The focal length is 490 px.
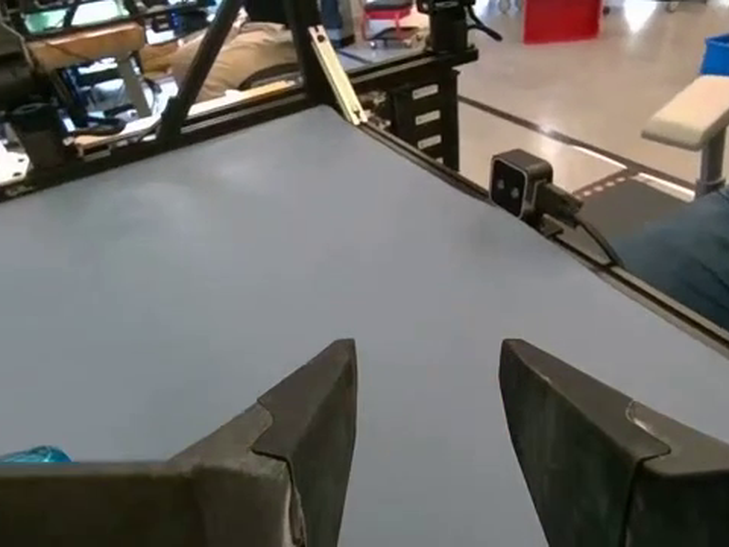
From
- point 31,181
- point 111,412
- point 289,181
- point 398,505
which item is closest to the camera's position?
point 398,505

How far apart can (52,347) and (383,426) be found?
266 millimetres

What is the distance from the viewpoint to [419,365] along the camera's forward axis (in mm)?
303

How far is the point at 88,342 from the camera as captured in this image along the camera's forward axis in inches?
14.65

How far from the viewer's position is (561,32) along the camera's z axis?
12.634ft

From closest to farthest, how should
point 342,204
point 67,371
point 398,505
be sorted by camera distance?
point 398,505 < point 67,371 < point 342,204

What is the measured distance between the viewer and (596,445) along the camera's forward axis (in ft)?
0.21

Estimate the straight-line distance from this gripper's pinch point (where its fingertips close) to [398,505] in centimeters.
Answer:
15.5

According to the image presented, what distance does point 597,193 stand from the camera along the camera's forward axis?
6.719ft

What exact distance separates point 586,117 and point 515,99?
520 mm

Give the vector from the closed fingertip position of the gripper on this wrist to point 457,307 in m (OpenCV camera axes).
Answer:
(0.051, 0.004, 0.230)

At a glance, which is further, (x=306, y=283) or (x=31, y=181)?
(x=31, y=181)

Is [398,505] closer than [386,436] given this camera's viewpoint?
Yes

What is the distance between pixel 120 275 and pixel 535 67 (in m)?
3.68

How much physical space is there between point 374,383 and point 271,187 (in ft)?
1.02

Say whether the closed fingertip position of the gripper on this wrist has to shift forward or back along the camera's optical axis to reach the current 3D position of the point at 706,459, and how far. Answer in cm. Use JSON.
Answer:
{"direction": "back", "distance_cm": 5.3}

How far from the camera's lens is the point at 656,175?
2.08 meters

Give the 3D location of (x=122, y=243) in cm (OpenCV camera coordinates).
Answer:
(-23.5, -2.9, 48.6)

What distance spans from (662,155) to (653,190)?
369 mm

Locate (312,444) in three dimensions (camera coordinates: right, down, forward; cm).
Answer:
(-0.7, 2.4, 6.8)

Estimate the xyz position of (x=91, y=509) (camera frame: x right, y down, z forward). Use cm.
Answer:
(-2.0, 1.8, 3.7)

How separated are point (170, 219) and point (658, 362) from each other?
45.2cm

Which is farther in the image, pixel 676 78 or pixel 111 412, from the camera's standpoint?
pixel 676 78

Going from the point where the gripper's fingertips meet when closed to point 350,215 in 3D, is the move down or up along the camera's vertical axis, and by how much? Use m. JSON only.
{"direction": "up", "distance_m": 0.075}

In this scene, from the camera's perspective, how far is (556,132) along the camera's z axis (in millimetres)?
2578

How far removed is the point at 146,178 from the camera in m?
0.61

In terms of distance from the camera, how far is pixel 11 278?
0.46 m
